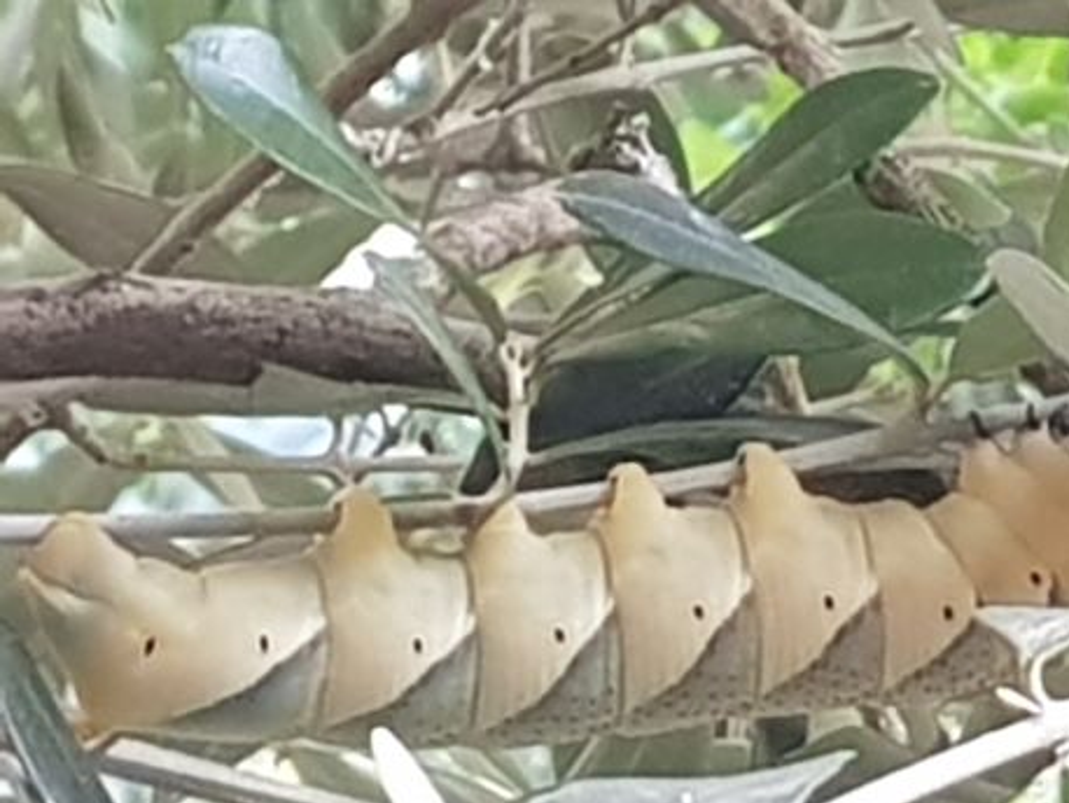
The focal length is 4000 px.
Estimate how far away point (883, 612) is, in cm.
43.0
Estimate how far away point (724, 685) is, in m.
0.431
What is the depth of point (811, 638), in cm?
42.9
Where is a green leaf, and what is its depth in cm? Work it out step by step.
Position in the image: (780, 325)
Edge pixels: (552, 353), (976, 250)
Apparent size = √((976 − 552)² + (353 − 250)²) = 436 px
True size ≈ 4.3 cm
Depth = focal length × true size / apparent size = 4000 × 4.3 / 436 = 39.4 cm
